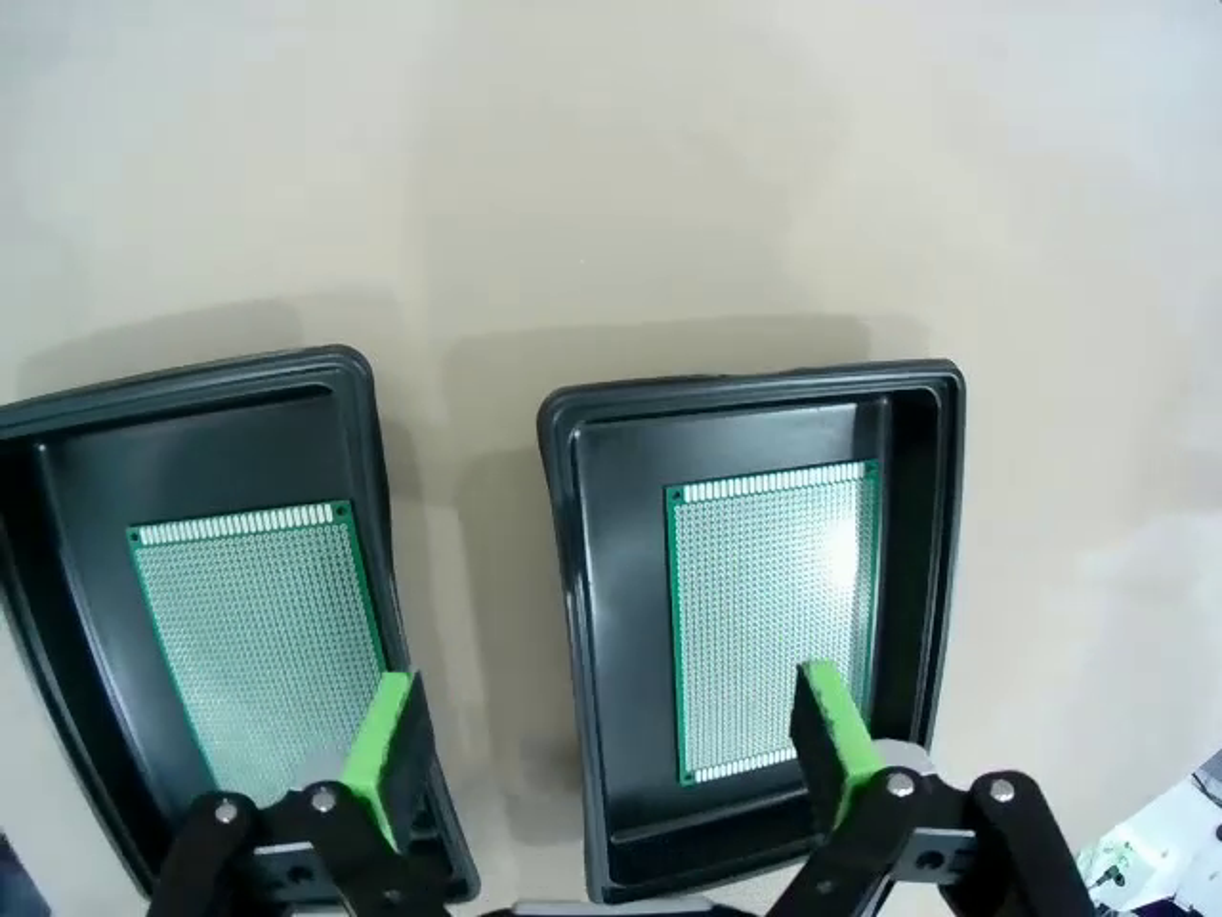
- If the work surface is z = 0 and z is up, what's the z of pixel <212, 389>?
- 0.032 m
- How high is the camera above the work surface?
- 0.206 m
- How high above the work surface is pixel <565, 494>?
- 0.027 m
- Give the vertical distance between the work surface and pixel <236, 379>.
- 0.033 m
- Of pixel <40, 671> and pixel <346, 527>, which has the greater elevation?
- pixel <40, 671>
